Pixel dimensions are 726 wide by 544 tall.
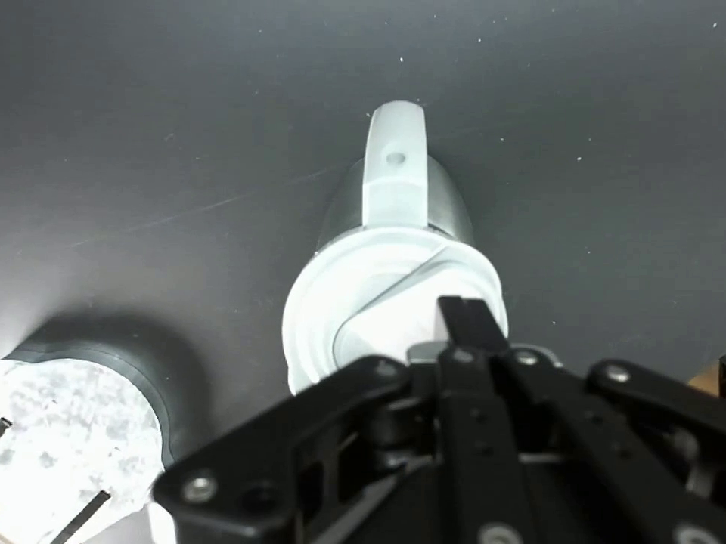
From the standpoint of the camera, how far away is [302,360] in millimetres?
216

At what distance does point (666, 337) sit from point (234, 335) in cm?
36.7

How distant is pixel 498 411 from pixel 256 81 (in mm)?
372

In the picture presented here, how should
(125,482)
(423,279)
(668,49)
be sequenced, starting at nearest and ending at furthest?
1. (423,279)
2. (668,49)
3. (125,482)

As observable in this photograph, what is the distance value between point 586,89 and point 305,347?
1.017 feet

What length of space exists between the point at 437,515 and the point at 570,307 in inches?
16.12

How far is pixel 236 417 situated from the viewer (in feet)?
1.685

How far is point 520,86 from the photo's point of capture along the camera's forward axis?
406 mm

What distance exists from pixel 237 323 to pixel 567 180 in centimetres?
29.5

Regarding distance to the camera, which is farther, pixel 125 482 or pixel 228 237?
pixel 125 482

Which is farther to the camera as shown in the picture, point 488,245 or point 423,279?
point 488,245

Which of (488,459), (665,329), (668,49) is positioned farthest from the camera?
(665,329)

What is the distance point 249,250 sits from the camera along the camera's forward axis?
0.459m

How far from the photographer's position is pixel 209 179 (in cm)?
44.1

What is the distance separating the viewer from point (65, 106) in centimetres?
42.7

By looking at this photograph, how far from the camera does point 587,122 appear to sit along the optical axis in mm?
411

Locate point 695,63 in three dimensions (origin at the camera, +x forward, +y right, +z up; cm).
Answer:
(39.4, 23.5, 14.8)

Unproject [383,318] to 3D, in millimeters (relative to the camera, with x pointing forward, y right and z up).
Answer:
(204, 8, -17)

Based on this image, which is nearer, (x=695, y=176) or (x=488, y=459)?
(x=488, y=459)

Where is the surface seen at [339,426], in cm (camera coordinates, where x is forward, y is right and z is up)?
(10.3, -0.4, -2.9)

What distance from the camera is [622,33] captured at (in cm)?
39.0

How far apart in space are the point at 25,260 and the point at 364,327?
39.2 centimetres

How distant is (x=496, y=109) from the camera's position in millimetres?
412
